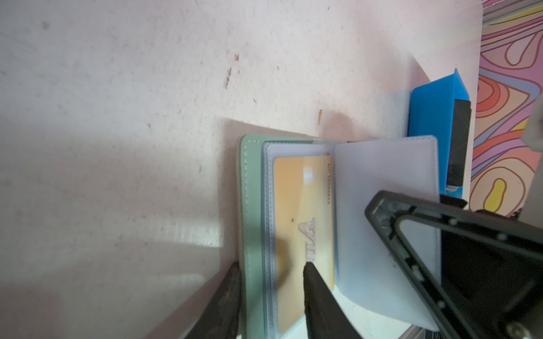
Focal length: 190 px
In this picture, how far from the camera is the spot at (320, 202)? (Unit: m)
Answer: The camera is 0.118 m from the spot at (320, 202).
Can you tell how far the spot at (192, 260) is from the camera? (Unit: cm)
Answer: It's 8.5 cm away.
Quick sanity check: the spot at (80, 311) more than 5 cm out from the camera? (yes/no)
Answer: yes
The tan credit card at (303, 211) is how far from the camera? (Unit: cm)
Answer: Roughly 10.7 cm.
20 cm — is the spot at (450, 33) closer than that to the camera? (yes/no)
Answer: no
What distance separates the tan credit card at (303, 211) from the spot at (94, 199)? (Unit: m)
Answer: roughly 0.089 m
